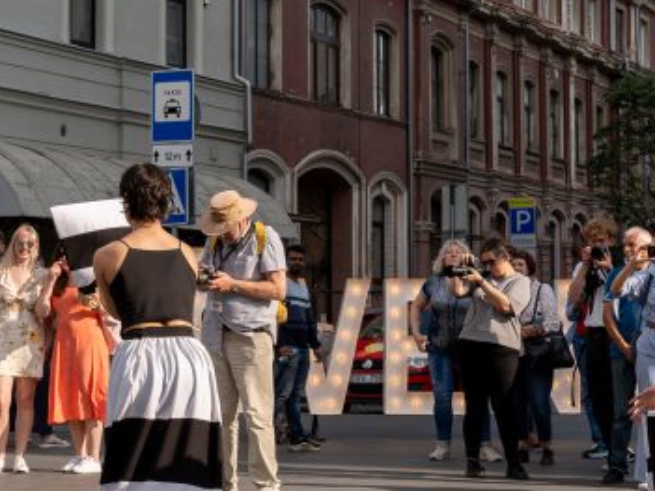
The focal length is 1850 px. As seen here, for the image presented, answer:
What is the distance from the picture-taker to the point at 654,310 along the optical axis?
13294 mm

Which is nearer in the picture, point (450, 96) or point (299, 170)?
point (299, 170)

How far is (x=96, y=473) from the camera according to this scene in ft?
47.4

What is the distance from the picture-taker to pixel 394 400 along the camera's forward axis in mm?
20845

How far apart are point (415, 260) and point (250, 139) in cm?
760

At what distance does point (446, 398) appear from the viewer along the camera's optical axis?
1688 centimetres

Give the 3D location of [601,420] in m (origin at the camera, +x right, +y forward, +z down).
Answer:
(2.34, 15.90, 1.50)

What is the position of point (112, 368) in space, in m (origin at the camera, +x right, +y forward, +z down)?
(-0.90, 7.75, 0.52)

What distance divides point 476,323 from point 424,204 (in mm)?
26608

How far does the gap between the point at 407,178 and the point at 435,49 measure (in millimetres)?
3888

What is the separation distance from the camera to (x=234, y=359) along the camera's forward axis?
1158 centimetres

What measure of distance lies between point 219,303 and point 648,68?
49.7 m

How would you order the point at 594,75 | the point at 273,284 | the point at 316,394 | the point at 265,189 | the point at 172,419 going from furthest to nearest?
the point at 594,75 > the point at 265,189 > the point at 316,394 > the point at 273,284 > the point at 172,419

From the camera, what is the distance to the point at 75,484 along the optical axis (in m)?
13.8

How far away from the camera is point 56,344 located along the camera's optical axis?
14.5m

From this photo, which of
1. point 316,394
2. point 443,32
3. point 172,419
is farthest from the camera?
point 443,32

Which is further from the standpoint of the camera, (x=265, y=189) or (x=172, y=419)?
(x=265, y=189)

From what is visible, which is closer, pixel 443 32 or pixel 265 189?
pixel 265 189

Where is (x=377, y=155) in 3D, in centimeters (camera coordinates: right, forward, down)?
(106, 3907, -189)

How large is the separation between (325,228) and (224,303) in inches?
1032

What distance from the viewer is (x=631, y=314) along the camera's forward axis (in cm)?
1467

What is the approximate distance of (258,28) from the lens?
3487cm

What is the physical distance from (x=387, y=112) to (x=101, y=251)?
105 ft
